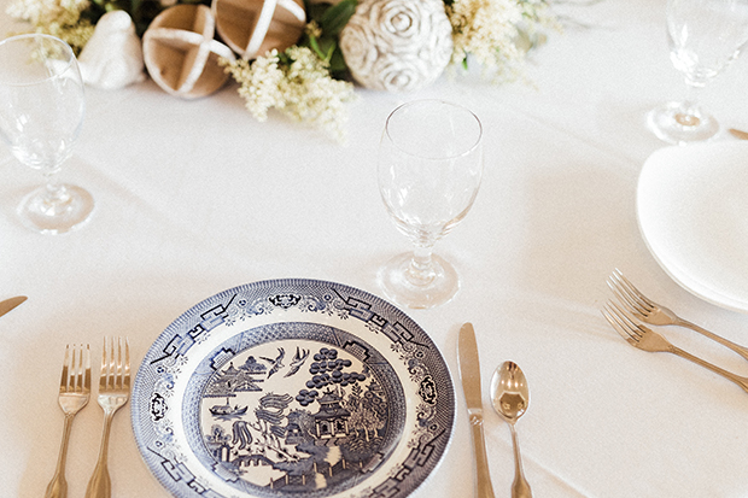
Q1. Checking: how far is the clear glass goblet seen at column 428, row 193 from the salad plate seen at column 293, row 406 (mm)? Answer in a sentence.
A1. The vector from the clear glass goblet seen at column 428, row 193 to the salad plate seen at column 293, row 406 has a length of 205 millimeters.

Q2. how big is the clear glass goblet seen at column 428, row 193 lengthwise
Report lengths in mm. Answer in a sentence.
A2. The physical length of the clear glass goblet seen at column 428, row 193 comes to roughly 172 millimeters.

Q3. What's the camera depth reading for the clear glass goblet seen at column 428, row 193 (mm)? Answer in a sentence.
A3. The clear glass goblet seen at column 428, row 193 has a depth from the camera of 1058 millimeters.

Q4. check: width of the clear glass goblet seen at column 428, row 193 < 40 millimeters? Answer yes or no.
A4. no

